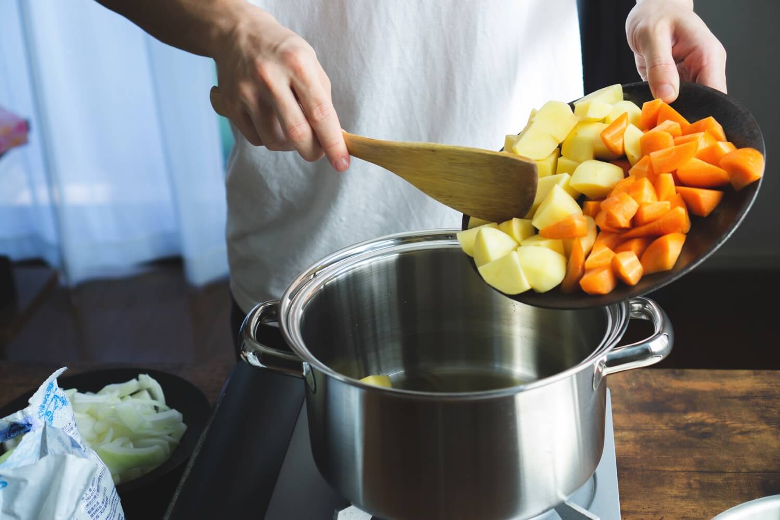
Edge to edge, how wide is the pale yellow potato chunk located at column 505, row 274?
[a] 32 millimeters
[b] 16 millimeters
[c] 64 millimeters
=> [a] 32 millimeters
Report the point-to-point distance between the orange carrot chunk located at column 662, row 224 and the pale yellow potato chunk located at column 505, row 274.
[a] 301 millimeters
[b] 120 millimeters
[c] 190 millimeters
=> [b] 120 millimeters
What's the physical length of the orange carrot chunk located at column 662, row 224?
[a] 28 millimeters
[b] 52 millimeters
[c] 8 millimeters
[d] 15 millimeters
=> [b] 52 millimeters
